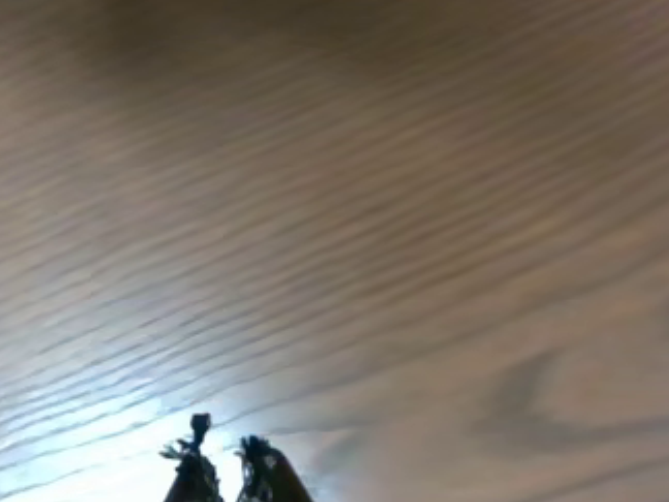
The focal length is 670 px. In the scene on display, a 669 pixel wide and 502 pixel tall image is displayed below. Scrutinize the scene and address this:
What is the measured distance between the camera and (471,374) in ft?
0.833

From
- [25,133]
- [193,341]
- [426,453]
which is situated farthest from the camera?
[426,453]

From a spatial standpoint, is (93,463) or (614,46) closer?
(93,463)

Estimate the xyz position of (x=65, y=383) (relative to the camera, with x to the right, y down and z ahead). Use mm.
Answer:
(-90, 45, 213)

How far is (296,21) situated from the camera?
8.82 inches

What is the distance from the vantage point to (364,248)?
238 mm

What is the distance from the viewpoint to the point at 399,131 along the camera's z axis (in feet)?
0.779

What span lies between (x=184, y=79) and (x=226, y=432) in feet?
0.397

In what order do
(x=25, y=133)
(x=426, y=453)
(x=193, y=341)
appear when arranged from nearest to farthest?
(x=25, y=133), (x=193, y=341), (x=426, y=453)

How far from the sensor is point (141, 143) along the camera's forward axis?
0.213m

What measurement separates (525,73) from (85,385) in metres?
0.186

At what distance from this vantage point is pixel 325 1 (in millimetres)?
226

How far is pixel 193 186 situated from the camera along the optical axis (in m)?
0.219

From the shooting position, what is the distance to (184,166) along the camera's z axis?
21.8cm

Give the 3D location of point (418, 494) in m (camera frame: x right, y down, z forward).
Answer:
(0.030, 0.090, 0.253)

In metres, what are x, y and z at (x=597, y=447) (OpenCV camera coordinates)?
(0.098, 0.075, 0.271)

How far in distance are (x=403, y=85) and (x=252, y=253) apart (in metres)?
0.076

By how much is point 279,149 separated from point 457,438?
0.124 metres

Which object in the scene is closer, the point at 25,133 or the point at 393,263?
the point at 25,133

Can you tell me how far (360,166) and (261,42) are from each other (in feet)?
0.174

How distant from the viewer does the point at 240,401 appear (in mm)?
231
